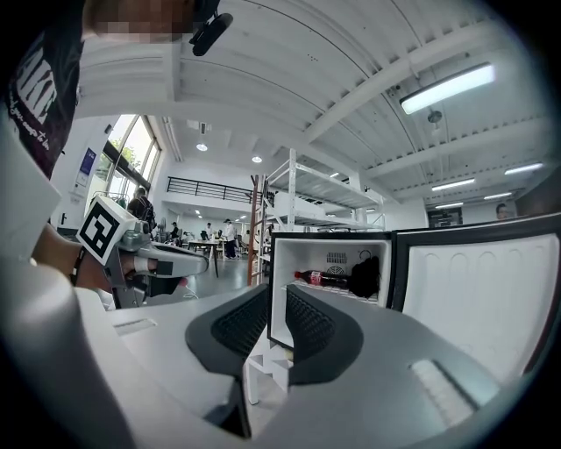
Operator: Camera distance of the spot at <292, 211>, in inches?
Robot: 39.5
Operator: If I'm looking through this camera, how far away is the spot at <259, 247>, in inches?
Robot: 55.2
Operator: How much distance lies between the spot at <377, 167> and the spot at <278, 300>, point to point, in inches?
Robot: 132.6
Operator: Say the depth of the spot at <278, 300>. In inches, please.
Robot: 19.1
Operator: What's the distance to the spot at <355, 222> from the camera position, in inches?
Robot: 58.1
